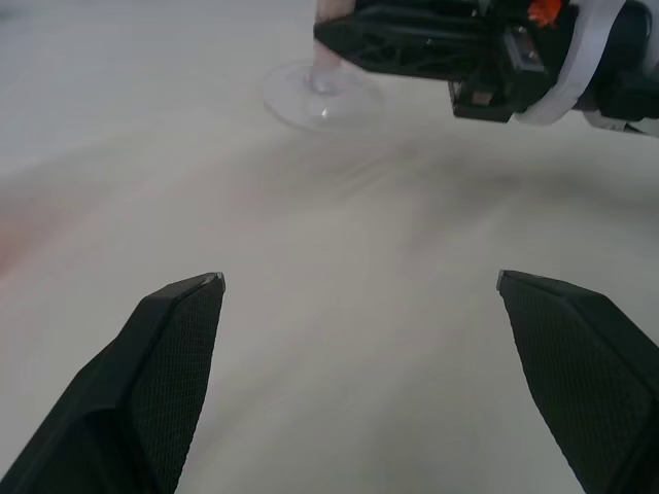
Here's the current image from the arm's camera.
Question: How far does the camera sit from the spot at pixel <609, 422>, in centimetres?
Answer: Around 6.4 centimetres.

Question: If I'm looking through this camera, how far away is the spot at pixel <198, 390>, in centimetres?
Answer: Depth: 8.2 centimetres.

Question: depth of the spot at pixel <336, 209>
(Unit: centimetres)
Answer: About 23.7 centimetres.

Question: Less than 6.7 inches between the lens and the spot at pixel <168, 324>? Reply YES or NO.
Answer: YES

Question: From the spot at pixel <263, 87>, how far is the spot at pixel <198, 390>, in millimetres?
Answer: Around 306 millimetres, point to point.

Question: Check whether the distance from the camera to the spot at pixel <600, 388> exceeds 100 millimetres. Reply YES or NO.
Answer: NO

